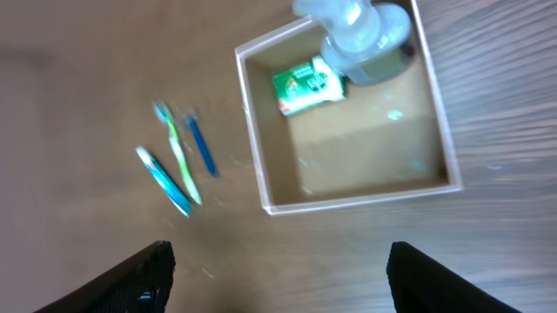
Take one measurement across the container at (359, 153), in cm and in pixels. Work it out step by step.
Physical size ≈ 18.9 cm
Opposite edges: (248, 129), (440, 93)
Apparent size = √((440 - 248)² + (129 - 93)²) = 195 px
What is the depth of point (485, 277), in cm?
30.4
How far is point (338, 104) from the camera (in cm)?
37.2
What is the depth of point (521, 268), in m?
0.29
